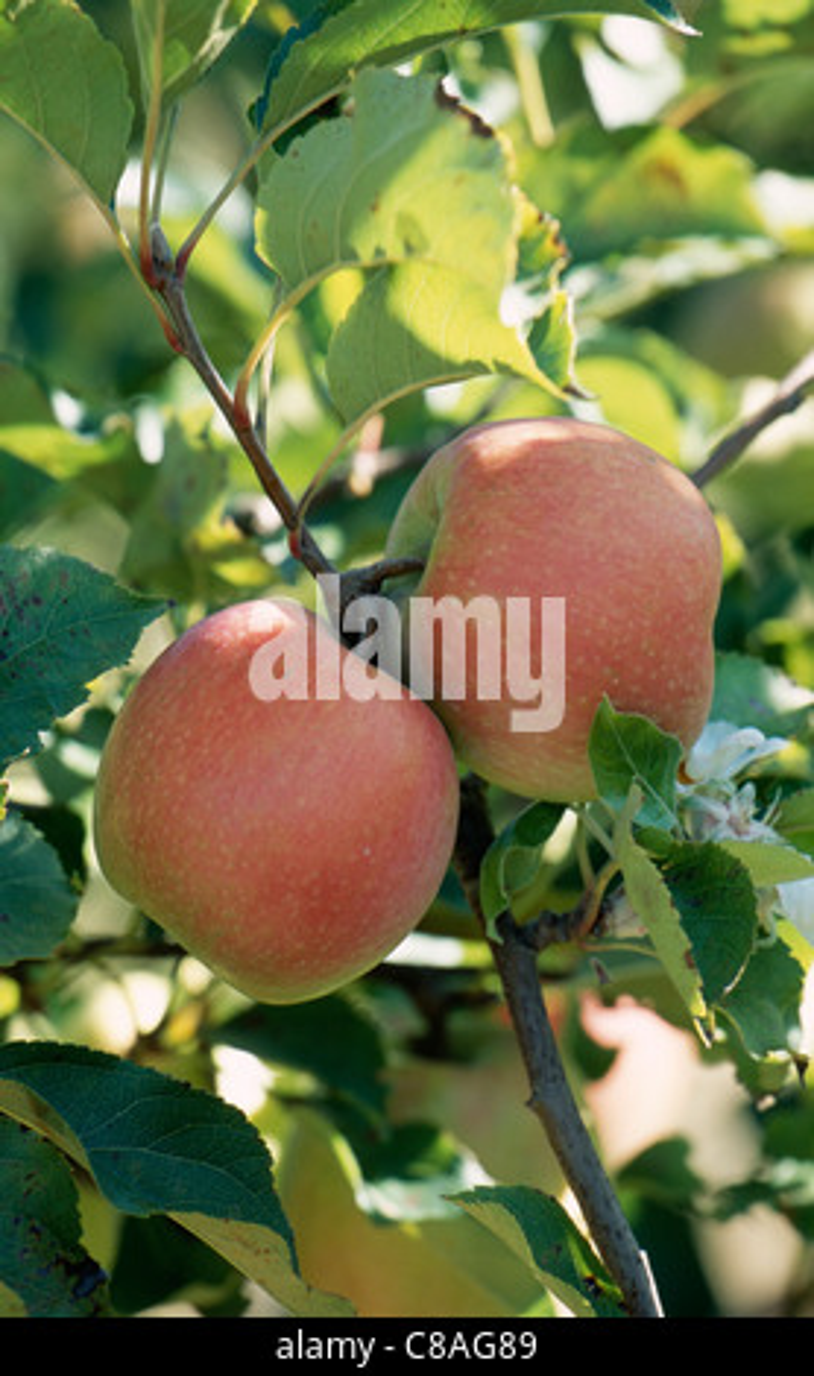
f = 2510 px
Question: I'm about to grab the apple near (276, 803). How wide is it in centimetres?
Answer: 7.9 centimetres.

Question: Looking at the apple leaf near (408, 244), how wide is it in centimetres?
Answer: 5.1 centimetres.

Question: How far is the apple leaf near (408, 244) from me, looking through this camera in centimetres?
Answer: 49.1 centimetres.

Question: What is the depth value of the apple near (276, 803) in centimetres?
Answer: 50.9 centimetres.

